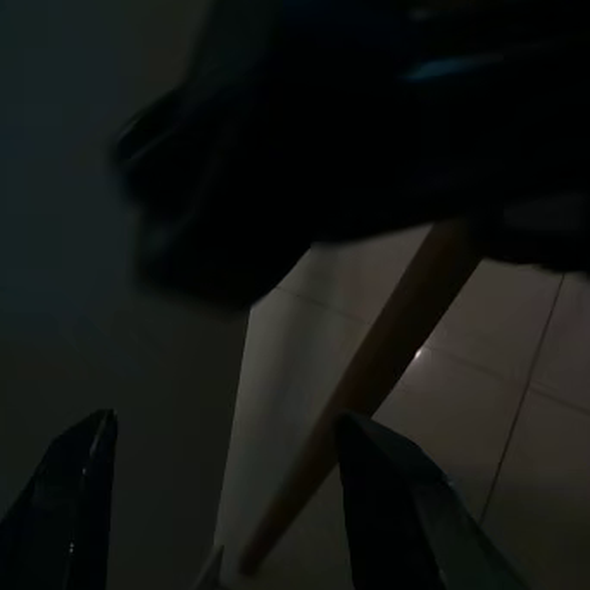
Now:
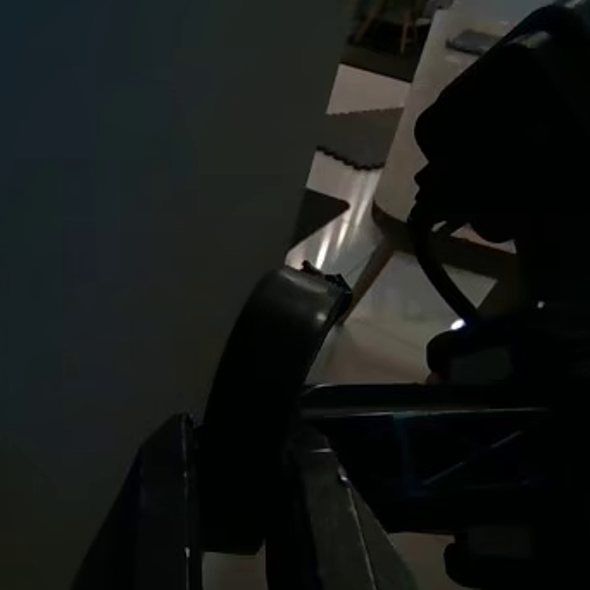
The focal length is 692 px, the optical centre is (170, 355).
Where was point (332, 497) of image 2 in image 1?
on the gripper
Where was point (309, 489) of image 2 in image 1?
on the gripper
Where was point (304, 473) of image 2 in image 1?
on the gripper
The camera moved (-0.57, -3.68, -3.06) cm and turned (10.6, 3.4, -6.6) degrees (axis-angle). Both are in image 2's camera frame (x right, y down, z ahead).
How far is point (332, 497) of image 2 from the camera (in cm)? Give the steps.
In image 1: it moves with the camera, so can't triangulate
Depth ≈ 8.5 cm
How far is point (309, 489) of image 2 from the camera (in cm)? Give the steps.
In image 1: it moves with the camera, so can't triangulate
Depth ≈ 8.6 cm
